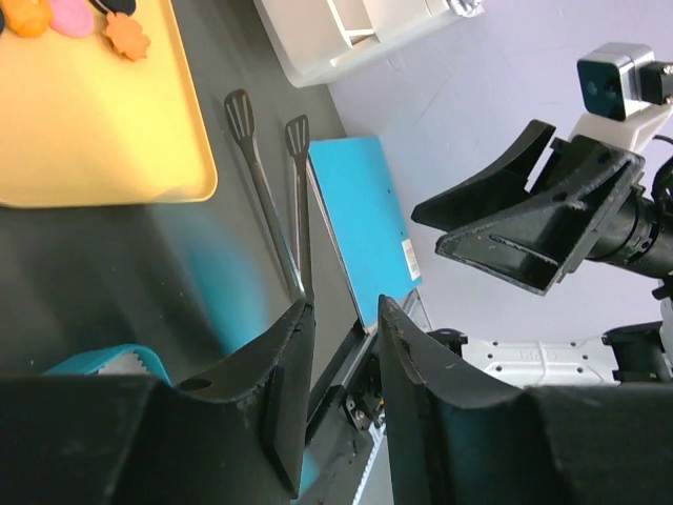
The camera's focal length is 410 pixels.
Placing a thin print of this photo face down on a lightbox and looking down through the paper, which side would the orange cookie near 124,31 appear on: right or left?
Answer: right
To shove the orange cookie toward the middle of the image, which side of it do you press on, left or right?
Answer: left
If a printed copy of the photo were rotated by 180 degrees once, where would the tray near 103,128 be, left or right?
Answer: right
